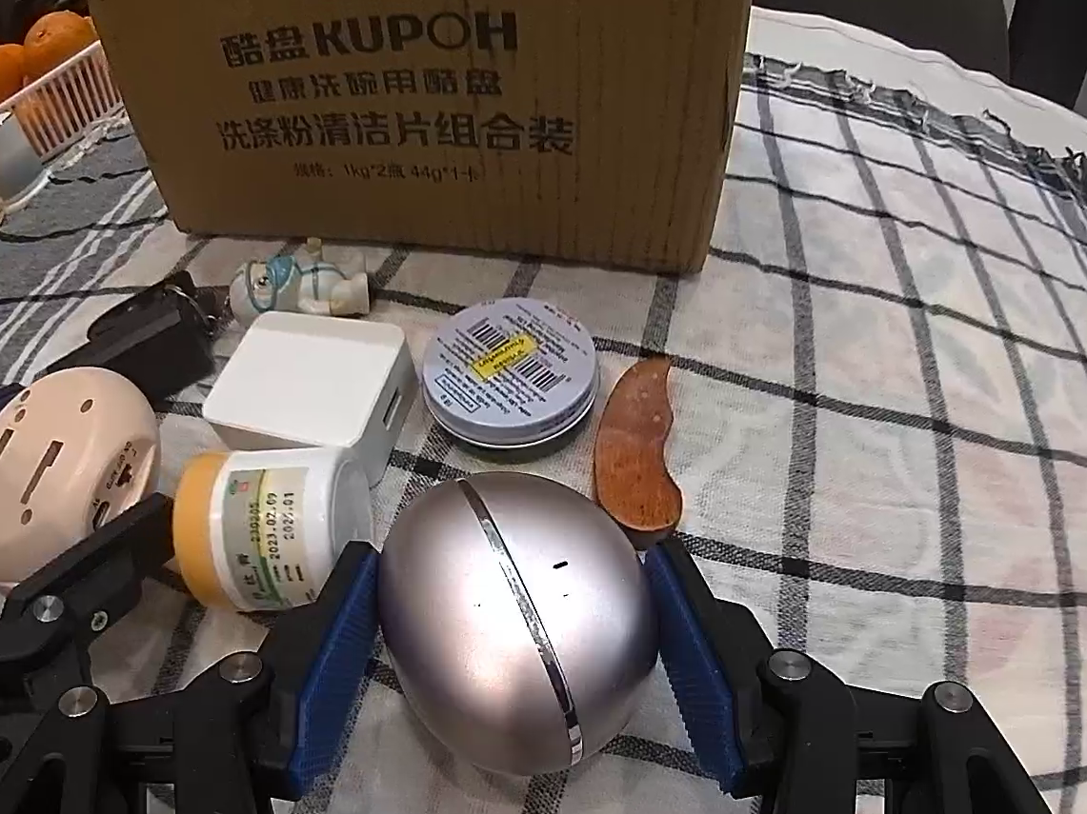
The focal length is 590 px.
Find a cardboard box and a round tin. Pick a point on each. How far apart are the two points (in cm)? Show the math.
Cardboard box: pixel (447, 81), depth ≈ 15.7 cm
Round tin: pixel (513, 367), depth ≈ 16.1 cm
Offset in the image plane ≈ 8.9 cm
Depth offset = 16.1 - 15.7 = 0.4 cm
Straight-line distance = sqrt(offset in the image plane^2 + depth offset^2) = sqrt(8.9^2 + 0.4^2) = 8.9 cm
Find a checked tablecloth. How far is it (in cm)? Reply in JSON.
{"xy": [933, 414], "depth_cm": 16.2}
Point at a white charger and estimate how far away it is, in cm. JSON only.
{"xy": [313, 390], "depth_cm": 15.6}
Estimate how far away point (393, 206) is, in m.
0.203
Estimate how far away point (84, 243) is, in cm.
25.9
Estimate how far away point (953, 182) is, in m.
0.251
